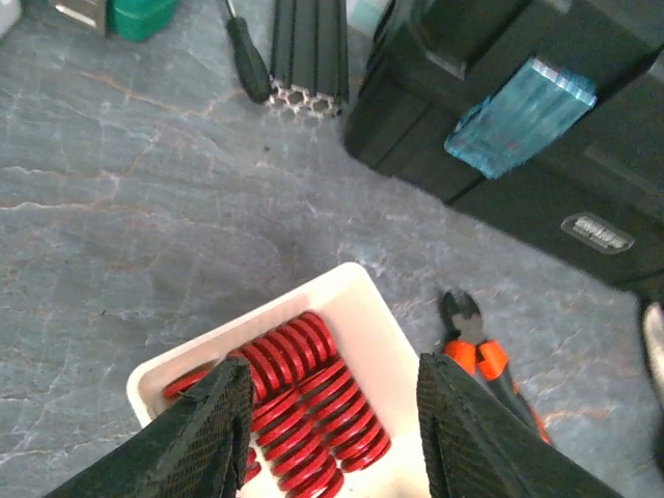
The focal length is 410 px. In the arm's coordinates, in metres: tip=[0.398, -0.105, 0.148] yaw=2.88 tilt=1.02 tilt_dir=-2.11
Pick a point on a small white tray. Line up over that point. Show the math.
Small white tray: pixel (386, 330)
Going straight down, the gripper lands at: (235, 440)
Gap right in the image ~ 0.054 m
Gap up in the image ~ 0.046 m
Image right, in the arm's axes = (cos(yaw), sin(yaw)) = (cos(2.88), sin(2.88)) = (-0.966, 0.259)
Image up, in the arm's axes = (-sin(yaw), cos(yaw)) = (-0.259, -0.966)
Move = gap right * image right + gap up * image up = 0.054 * (-0.966, 0.259) + 0.046 * (-0.259, -0.966) = (-0.064, -0.030) m
Target = tip + move = (0.398, -0.105) + (-0.064, -0.030) = (0.334, -0.135) m
Length of the move = sqrt((-0.064)**2 + (-0.030)**2) = 0.071 m
Lined up to begin with (within 0.02 m)? 0.071 >= 0.02, so no
